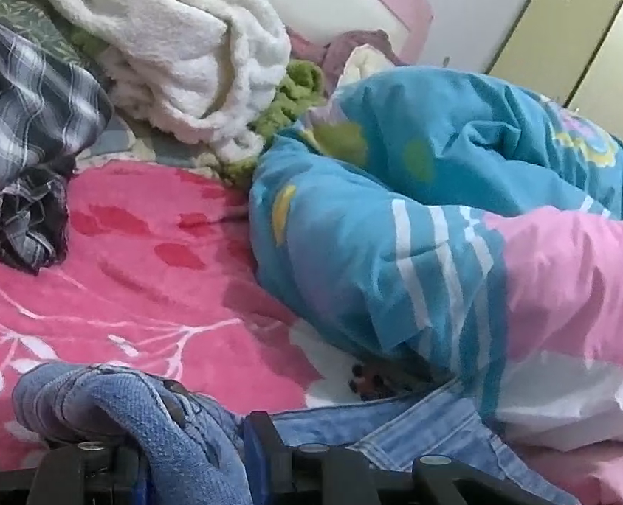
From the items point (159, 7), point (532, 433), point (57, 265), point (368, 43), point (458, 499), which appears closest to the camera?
point (458, 499)

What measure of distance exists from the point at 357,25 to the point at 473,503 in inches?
47.06

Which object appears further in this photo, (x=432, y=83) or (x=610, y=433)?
(x=432, y=83)

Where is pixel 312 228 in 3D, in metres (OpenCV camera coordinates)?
(0.001, -0.016, 0.382)

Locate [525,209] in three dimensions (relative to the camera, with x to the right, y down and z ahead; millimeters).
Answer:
(203, -42, 495)

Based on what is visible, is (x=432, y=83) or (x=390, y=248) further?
(x=432, y=83)

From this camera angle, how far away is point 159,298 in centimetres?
36.0

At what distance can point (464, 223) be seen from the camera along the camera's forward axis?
35.1 centimetres

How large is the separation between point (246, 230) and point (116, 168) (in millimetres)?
144

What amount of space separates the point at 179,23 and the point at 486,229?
13.24 inches

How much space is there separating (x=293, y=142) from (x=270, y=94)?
6.2 centimetres

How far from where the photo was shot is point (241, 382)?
334mm

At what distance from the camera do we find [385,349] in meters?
0.363

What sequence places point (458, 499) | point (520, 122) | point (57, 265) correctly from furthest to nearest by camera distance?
1. point (520, 122)
2. point (57, 265)
3. point (458, 499)

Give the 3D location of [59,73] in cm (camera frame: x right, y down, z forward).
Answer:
(-17.8, -13.5, 36.1)

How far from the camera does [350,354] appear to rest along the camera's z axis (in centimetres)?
43.5

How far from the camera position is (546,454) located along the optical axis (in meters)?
0.387

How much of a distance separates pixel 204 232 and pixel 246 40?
208 millimetres

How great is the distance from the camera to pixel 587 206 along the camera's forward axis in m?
0.527

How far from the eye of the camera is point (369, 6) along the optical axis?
114.5cm

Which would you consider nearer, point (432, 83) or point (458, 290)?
point (458, 290)

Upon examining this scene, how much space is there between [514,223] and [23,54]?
1.120ft

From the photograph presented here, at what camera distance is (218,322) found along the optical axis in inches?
14.83
